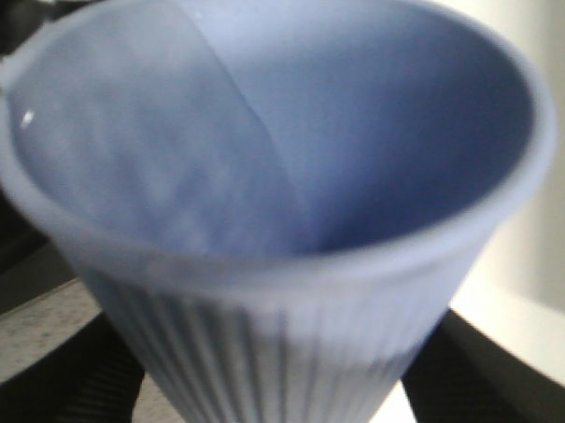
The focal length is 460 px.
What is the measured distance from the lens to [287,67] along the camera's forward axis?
12.2 centimetres

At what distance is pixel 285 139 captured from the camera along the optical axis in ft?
0.45

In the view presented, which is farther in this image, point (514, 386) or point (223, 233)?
point (223, 233)

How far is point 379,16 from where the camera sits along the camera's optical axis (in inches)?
4.18

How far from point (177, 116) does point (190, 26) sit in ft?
0.08

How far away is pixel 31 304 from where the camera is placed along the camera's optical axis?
0.26 m

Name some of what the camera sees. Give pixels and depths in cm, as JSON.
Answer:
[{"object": "ribbed light blue cup", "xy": [266, 199], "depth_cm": 14.7}]

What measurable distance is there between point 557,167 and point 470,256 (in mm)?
278

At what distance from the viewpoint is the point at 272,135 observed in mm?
136

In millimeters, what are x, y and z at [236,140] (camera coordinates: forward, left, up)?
(136, 14, 21)

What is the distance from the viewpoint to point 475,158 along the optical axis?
0.09 metres

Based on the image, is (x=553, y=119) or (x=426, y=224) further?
(x=426, y=224)

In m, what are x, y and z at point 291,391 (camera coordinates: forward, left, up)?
(0.072, -0.001, -0.028)

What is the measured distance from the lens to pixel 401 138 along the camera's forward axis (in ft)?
0.38

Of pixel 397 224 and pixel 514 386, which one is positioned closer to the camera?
pixel 514 386

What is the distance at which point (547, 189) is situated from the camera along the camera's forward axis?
0.30 m

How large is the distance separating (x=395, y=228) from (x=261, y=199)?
0.146 ft

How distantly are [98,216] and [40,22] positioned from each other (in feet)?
0.36
